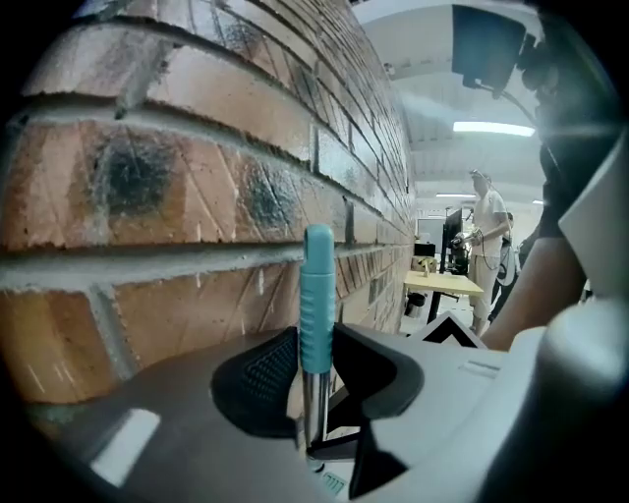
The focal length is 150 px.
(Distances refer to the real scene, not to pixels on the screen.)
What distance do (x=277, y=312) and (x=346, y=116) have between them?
23.6 centimetres

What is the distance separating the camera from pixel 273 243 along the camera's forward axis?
8.8 centimetres

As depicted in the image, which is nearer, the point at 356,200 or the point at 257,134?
the point at 257,134

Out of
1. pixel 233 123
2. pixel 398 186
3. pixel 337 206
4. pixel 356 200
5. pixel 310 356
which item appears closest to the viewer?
pixel 233 123

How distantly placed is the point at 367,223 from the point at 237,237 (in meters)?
0.20

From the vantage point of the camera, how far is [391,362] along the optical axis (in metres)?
0.05

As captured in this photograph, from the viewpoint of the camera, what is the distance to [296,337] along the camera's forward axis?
8.8 cm

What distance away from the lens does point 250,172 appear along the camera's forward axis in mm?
71

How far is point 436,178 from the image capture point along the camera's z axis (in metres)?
2.91

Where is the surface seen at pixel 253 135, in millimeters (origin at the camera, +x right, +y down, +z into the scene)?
(-34, -66, 68)

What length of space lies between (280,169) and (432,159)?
13.174 feet

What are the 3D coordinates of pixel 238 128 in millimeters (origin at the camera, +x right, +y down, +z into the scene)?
(-40, -65, 60)

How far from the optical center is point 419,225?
10.624ft

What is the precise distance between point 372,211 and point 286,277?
0.20 meters

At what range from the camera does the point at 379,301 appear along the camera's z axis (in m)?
0.34

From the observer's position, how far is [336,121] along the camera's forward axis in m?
0.13

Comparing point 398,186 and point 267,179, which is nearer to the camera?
point 267,179

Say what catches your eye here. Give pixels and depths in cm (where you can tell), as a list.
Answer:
- teal ribbed grip (317, 294): 8.9 cm
- table (443, 286): 85.6 cm
- brick wall (196, 195): 5.2 cm
- standing person (489, 246)
